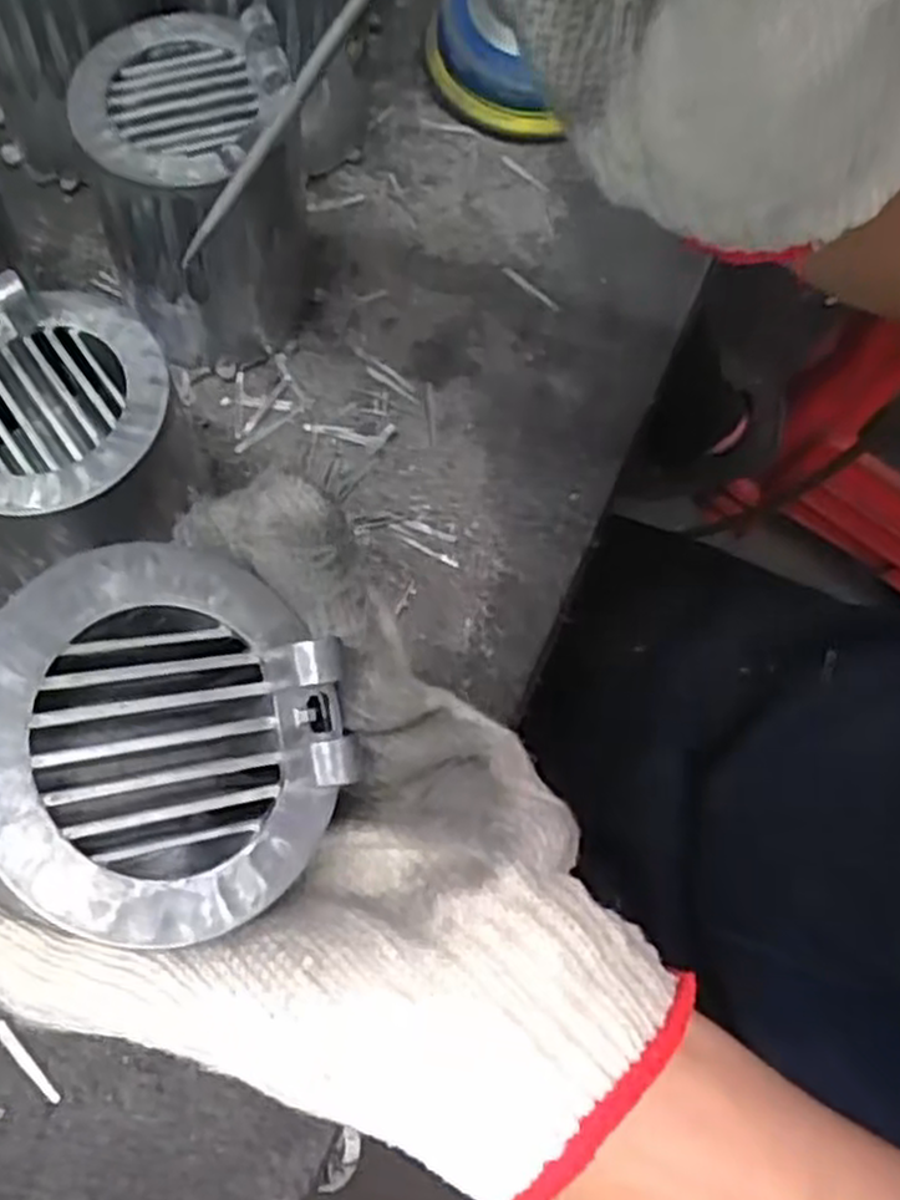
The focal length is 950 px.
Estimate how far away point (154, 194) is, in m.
0.367
